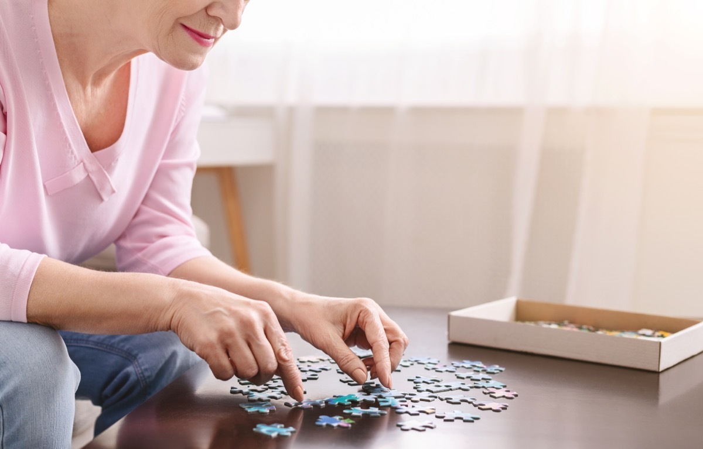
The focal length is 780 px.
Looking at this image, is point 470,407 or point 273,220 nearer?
point 470,407

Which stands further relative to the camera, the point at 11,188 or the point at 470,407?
the point at 11,188

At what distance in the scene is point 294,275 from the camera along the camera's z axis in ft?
10.5

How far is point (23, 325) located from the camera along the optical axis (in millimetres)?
933

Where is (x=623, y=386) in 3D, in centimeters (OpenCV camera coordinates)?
(36, 21, 104)

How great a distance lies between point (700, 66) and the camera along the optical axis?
262cm

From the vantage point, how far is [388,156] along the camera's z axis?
121 inches

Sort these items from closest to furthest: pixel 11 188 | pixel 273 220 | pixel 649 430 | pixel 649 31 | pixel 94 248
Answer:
1. pixel 649 430
2. pixel 11 188
3. pixel 94 248
4. pixel 649 31
5. pixel 273 220

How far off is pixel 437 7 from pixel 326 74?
512 mm

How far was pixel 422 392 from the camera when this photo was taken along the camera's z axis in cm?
95

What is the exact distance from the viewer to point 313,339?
1060 mm

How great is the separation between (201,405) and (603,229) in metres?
2.10

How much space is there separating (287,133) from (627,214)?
1365 millimetres

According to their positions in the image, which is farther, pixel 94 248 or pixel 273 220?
pixel 273 220

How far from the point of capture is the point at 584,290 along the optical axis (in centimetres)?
273

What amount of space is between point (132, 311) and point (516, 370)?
1.72ft

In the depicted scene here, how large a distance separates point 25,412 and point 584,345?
76cm

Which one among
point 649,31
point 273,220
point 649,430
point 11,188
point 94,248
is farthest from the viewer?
point 273,220

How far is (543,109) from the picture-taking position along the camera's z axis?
109 inches

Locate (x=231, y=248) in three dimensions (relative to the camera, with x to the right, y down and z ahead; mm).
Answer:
(-525, 105, 3428)

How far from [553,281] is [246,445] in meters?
2.22

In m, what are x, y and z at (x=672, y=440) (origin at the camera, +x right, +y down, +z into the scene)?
(0.34, 0.23, 0.82)

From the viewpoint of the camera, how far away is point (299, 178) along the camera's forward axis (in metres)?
3.16
